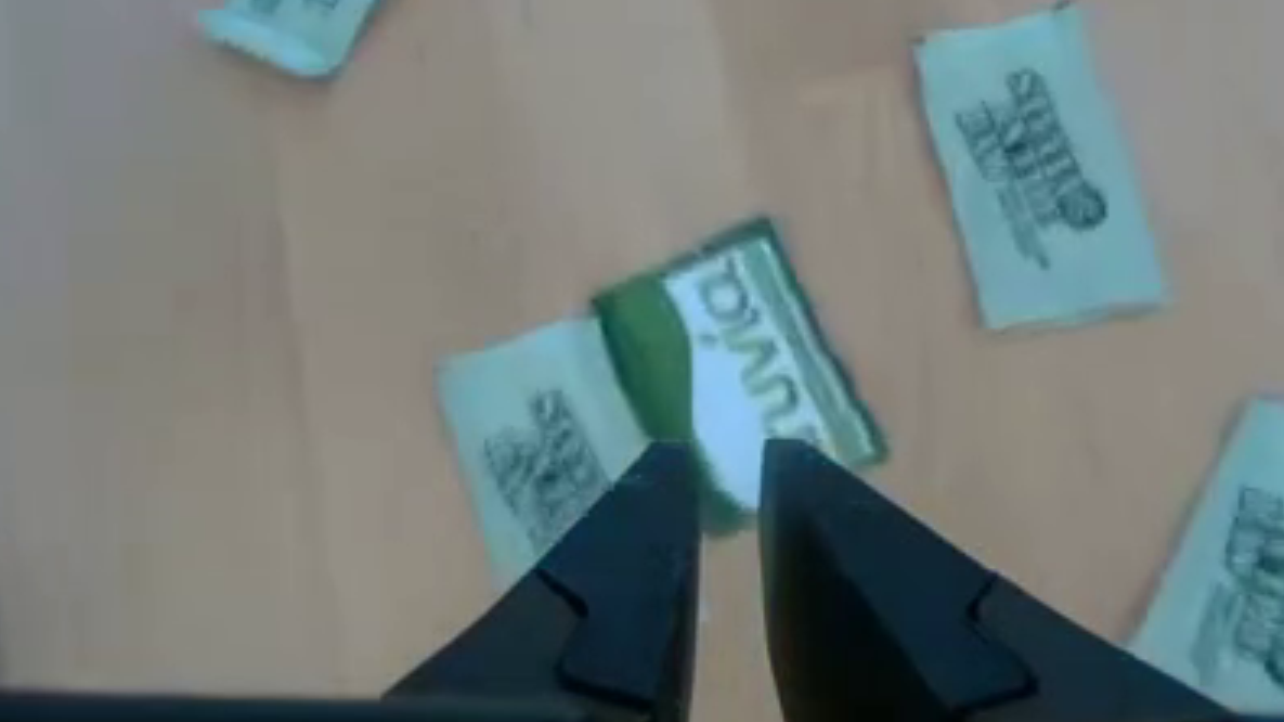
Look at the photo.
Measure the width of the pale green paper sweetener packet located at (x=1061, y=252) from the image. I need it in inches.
I'd put it at 1.3 inches.
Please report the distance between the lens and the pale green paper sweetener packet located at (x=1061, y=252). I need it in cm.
Somewhere near 19.4 centimetres.
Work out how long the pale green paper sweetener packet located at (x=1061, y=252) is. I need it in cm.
6.0 centimetres or so.
